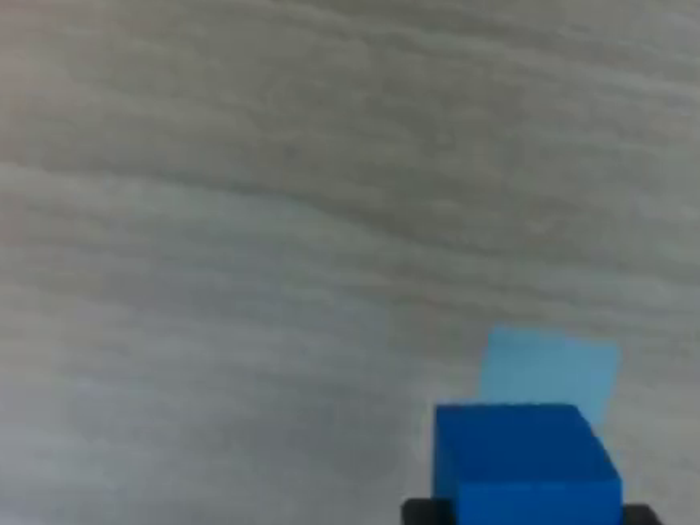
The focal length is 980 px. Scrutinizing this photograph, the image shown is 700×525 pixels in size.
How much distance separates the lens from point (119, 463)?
21.5 cm

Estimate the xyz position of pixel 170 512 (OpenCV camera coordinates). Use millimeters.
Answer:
(-40, 55, 220)

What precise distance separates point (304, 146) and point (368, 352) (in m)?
0.05

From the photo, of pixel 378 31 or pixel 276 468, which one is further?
pixel 276 468

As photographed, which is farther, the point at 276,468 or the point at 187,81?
the point at 276,468

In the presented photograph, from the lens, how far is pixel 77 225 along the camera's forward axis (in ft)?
0.64

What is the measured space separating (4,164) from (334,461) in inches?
3.64

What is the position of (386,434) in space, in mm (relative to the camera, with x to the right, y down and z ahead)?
(8, 37, 212)

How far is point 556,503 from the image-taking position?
0.14m

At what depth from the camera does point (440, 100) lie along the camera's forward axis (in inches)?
7.25

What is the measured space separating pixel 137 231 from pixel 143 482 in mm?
59

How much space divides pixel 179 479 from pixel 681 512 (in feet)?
0.36

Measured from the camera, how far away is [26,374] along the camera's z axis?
0.681 feet

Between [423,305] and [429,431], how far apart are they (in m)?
0.03

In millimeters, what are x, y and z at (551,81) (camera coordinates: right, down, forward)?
(38, -34, 183)

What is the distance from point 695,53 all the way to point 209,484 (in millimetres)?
133

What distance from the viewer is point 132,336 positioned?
20.4 cm

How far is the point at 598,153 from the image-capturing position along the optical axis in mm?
188

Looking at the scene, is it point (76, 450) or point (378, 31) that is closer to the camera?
point (378, 31)

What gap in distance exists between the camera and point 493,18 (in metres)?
0.18

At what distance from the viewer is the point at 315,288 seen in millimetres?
199
